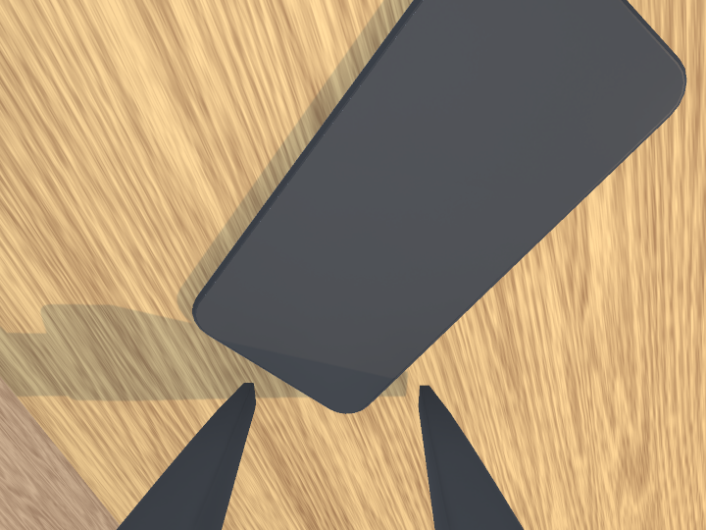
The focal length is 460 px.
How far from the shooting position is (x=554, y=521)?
0.712 feet

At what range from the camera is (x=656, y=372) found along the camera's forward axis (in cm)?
17.9

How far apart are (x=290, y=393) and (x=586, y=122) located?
142 millimetres

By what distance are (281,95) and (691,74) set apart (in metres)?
0.121

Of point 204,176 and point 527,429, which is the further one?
point 527,429

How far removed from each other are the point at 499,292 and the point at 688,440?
0.113 metres

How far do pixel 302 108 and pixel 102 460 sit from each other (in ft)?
0.585

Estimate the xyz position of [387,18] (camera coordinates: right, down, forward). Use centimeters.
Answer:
(1.0, -6.9, 12.9)

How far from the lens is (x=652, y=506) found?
212 mm

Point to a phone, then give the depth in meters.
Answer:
[434, 185], 0.141 meters

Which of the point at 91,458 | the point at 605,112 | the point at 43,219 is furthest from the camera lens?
the point at 91,458

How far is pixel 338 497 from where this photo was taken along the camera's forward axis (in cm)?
21.2

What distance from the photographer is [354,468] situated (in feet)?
0.671

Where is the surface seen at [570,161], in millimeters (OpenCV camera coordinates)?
(65, -31, 137)

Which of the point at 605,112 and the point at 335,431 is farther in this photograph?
the point at 335,431

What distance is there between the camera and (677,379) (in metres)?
0.181

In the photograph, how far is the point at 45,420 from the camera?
0.195m

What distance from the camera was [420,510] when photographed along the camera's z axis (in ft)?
0.707
